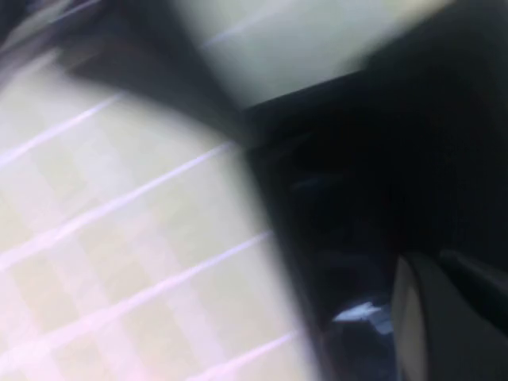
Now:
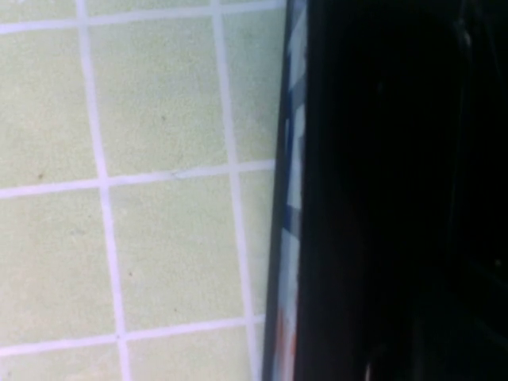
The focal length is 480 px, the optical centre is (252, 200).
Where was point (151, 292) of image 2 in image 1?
[216, 343]
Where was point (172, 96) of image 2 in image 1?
[184, 220]
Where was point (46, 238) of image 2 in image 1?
[142, 333]
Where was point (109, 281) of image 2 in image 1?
[188, 346]
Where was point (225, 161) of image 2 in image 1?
[230, 245]
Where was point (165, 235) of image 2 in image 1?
[211, 304]
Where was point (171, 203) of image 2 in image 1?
[207, 283]
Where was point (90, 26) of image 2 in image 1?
[124, 200]
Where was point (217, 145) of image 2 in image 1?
[221, 238]
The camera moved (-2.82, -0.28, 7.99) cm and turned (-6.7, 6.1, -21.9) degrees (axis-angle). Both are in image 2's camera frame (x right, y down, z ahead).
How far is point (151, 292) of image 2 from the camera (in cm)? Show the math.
In image 1: (216, 343)
Lens distortion: small
Without the rotation = (216, 343) rotated by (6.7, -6.1, 21.9) degrees = (126, 254)
Parallax in y = 254 − 292 = -38 px
Pixels from centre = 254 − 200 = 54 px
Depth = (focal length × move down − pixels from centre × move ahead) / parallax = (480 × (-0.28) − 54 × 7.99) / (-38) = (-134.4 − 431.46) / (-38) = -565.86 / (-38) = 14.9 cm
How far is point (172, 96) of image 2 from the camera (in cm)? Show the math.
In image 1: (184, 220)
Lens distortion: small
Without the rotation = (184, 220) rotated by (6.7, -6.1, 21.9) degrees = (140, 128)
Parallax in x = 140 − 172 = -32 px
Pixels from centre = 140 − 252 = -112 px
Depth = (focal length × move right − pixels from centre × move ahead) / parallax = (480 × (-2.82) − (-112) × 7.99) / (-32) = (-1353.6 − (-894.88)) / (-32) = -458.72 / (-32) = 14.3 cm
